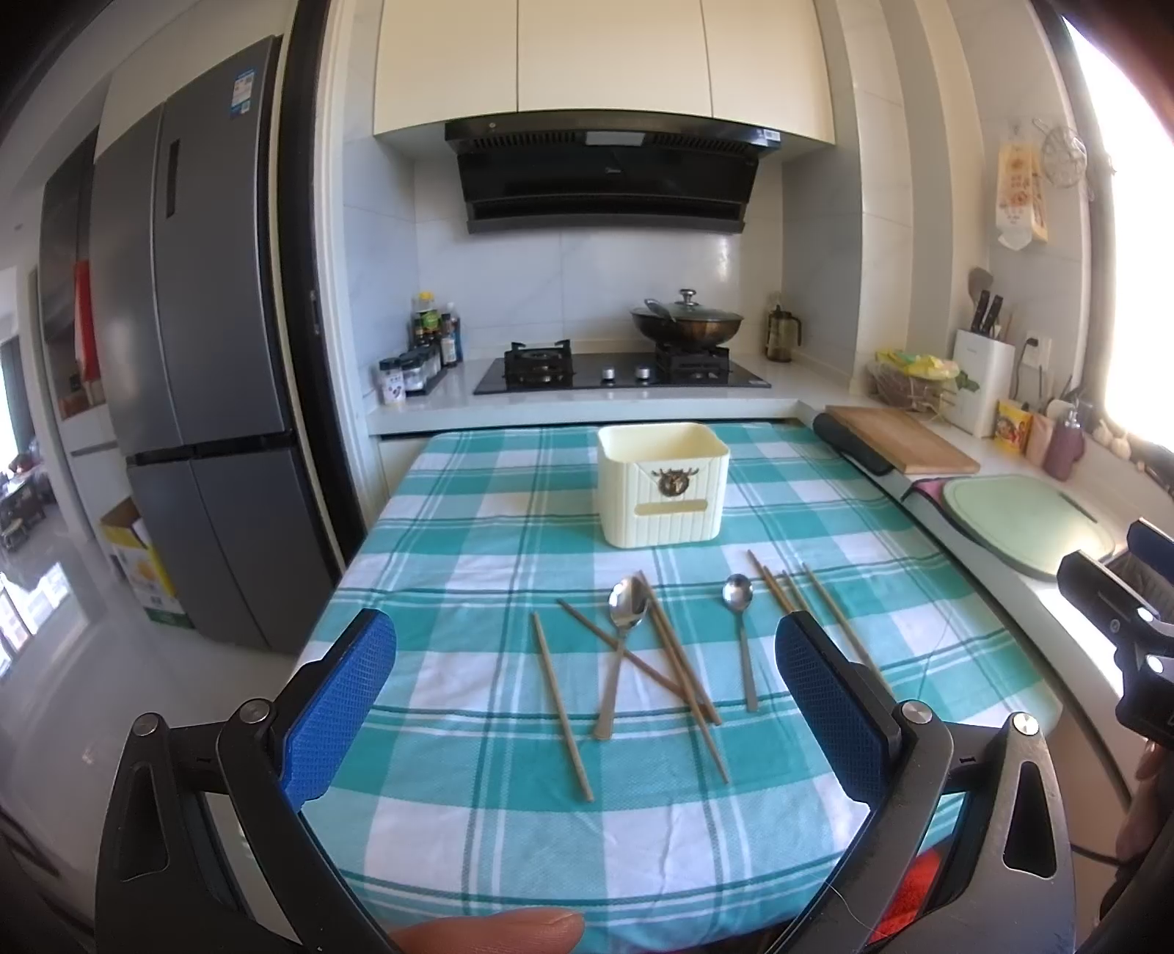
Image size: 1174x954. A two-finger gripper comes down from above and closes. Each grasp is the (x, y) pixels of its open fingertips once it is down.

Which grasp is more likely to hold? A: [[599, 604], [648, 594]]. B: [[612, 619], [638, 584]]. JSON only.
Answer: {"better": "A", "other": "slips"}

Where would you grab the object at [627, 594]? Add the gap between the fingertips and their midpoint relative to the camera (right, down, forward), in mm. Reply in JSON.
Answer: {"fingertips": [[597, 605], [655, 602]], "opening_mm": 64, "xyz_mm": [48, 128, 480]}

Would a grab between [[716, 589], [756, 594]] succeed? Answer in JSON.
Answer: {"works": true}

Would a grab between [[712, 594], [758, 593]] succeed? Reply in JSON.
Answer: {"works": true}

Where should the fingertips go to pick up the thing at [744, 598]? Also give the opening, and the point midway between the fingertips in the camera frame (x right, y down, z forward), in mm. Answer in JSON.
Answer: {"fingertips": [[714, 591], [759, 600]], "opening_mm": 53, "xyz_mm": [174, 124, 483]}

